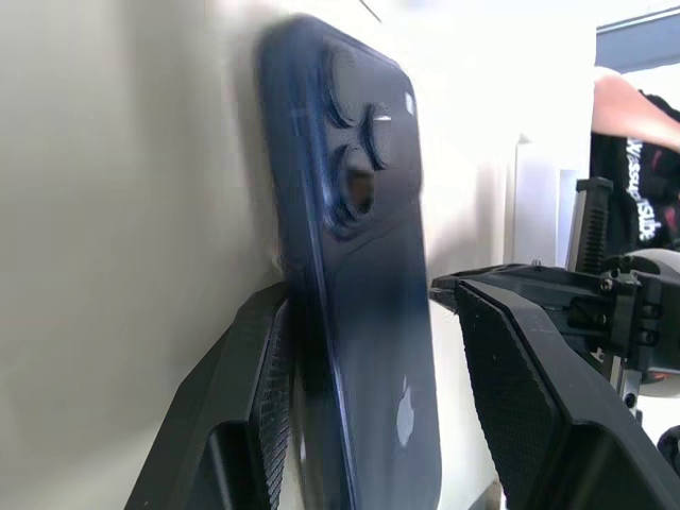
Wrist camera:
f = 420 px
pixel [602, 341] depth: 16.3 cm
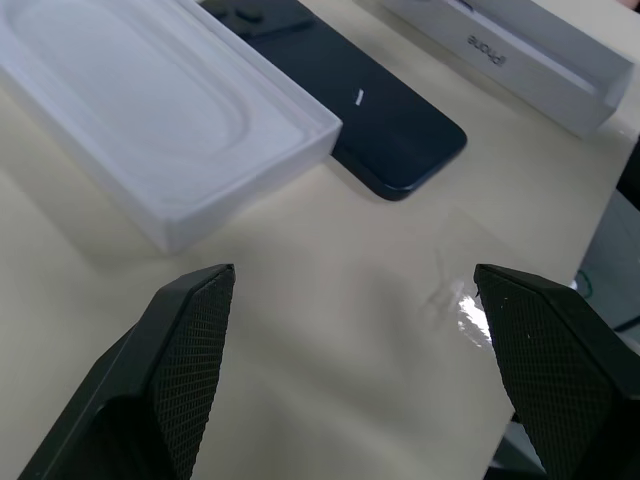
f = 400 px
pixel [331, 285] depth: 14.5 cm
